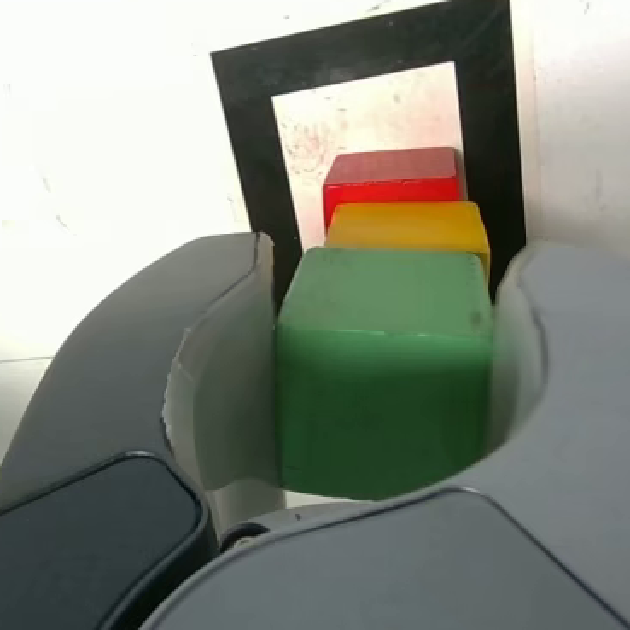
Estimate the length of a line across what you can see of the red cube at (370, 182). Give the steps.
Physical size ~ 4.2 cm
Edges: (322, 193), (458, 165)
Size in the image = sqrt((458 - 322)**2 + (193 - 165)**2) = 139 px
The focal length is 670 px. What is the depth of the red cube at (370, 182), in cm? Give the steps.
Depth = focal length * physical size / size in the image = 670 * 4.2 / 139 = 20.2 cm
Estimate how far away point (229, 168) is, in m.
0.24
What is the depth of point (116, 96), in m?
0.24
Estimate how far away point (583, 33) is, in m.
0.20
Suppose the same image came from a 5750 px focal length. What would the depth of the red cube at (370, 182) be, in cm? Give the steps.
Depth = focal length * physical size / size in the image = 5750 * 4.2 / 139 = 173.7 cm
